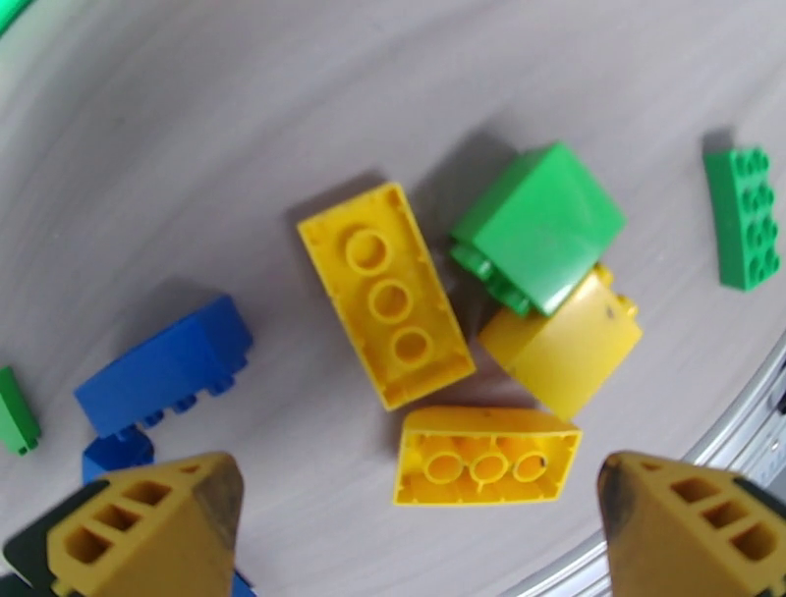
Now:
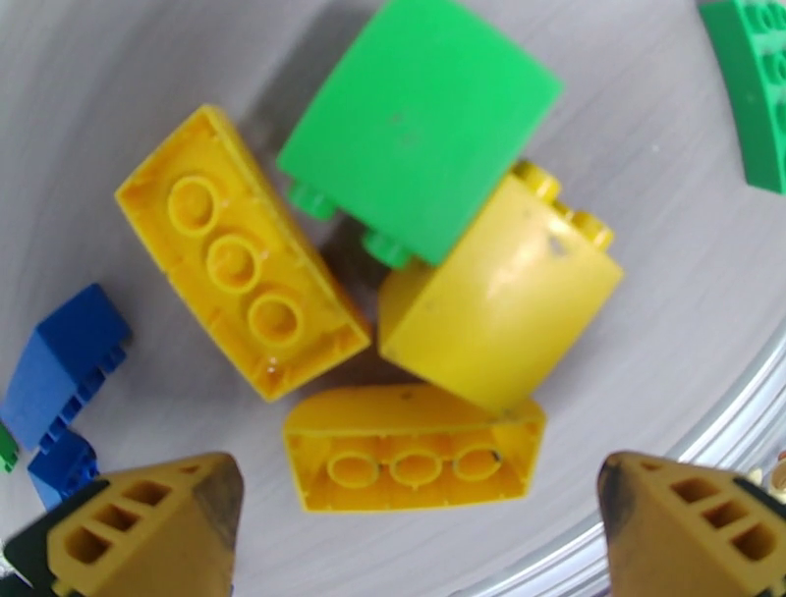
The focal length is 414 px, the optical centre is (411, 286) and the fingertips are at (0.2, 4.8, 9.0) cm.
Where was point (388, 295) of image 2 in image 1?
[493, 337]
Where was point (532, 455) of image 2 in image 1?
[567, 463]
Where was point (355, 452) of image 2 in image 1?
[450, 451]
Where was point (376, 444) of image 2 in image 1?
[467, 446]
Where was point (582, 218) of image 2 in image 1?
[622, 298]
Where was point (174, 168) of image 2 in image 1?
[359, 220]
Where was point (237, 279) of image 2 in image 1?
[390, 312]
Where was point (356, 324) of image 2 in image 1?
[469, 356]
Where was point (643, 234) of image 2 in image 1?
[647, 315]
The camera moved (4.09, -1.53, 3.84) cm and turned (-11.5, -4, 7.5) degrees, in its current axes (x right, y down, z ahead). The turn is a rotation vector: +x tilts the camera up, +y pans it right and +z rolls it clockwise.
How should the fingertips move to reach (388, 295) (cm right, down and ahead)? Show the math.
Same point in image 1: (493, 337)
Lens distortion: small
With the camera's turn undone = (493, 337) rotated by (11.5, 4, -7.5) degrees = (524, 241)
Disparity in x = 524 - 388 = 136 px
Pixels from centre = 524 - 411 = 113 px
Depth = (focal length × move right - pixels from centre × move ahead) / disparity = (414 × 4.09 - 113 × 3.84) / 136 = (1693.26 - 433.92) / 136 = 1259.34 / 136 = 9.3 cm
Right of the camera = (x - centre x) × depth / focal length = (388 - 411) × 9.3 / 414 = -0.5 cm
Down from the camera = (y - centre y) × depth / focal length = (295 - 286) × 9.3 / 414 = 0.2 cm
Offset = (right, down, depth) - fingertips = (-0.5, 0.2, 9.3) - (0.2, 4.8, 9.0) = (-0.7, -4.6, 0.3) cm
If I closed now, would that point be between the fingertips? no
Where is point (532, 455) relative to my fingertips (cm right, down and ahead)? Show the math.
Same point in image 1: (567, 463)
Lens distortion: too large to triangulate
Depth by eye ≈ 9.5 cm
Right of the camera ≈ 3.1 cm
Down from the camera ≈ 4.3 cm
Offset = (right, down, depth) - fingertips = (3.1, 4.3, 9.5) - (0.2, 4.8, 9.0) = (2.9, -0.5, 0.5) cm
If I closed now, would that point be between the fingertips? maybe
